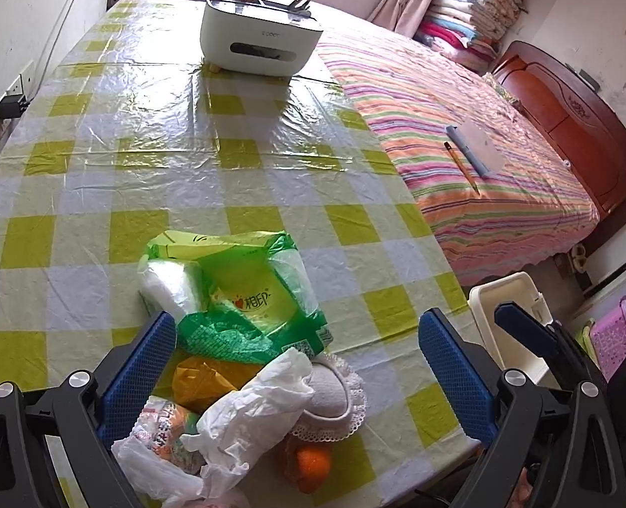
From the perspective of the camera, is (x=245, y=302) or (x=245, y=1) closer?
(x=245, y=302)

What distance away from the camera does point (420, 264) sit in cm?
36.1

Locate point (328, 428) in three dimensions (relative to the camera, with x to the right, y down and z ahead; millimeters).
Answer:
(12, 119, 186)

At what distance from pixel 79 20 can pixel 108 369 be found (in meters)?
1.331

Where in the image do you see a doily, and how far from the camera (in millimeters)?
(335, 398), 192 millimeters

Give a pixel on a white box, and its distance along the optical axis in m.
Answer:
(261,38), 0.393 m

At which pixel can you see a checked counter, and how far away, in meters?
(173, 143), 0.317 meters

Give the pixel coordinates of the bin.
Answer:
(485,309)

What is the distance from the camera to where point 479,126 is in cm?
84.5

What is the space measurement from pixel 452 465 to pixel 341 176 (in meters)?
0.368

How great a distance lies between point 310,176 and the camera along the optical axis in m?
0.373

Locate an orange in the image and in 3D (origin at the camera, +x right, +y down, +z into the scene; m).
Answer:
(314, 461), at (0.003, 0.135, 0.168)

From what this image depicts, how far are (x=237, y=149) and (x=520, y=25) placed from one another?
3.097 m

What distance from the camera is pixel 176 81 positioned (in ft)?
1.274

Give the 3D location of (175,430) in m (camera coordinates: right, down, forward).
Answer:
(-0.077, 0.104, 0.145)

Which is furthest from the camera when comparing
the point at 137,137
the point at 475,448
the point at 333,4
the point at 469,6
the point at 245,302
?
the point at 333,4

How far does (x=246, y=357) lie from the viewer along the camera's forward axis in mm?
187

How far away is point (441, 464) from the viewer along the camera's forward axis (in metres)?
0.226

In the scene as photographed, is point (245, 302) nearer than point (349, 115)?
Yes

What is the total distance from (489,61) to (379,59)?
217.0 centimetres

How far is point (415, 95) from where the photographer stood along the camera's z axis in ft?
2.382

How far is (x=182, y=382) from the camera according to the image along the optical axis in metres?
0.170

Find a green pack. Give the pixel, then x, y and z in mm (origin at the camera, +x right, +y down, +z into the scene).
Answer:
(243,298), at (-52, 34, 229)
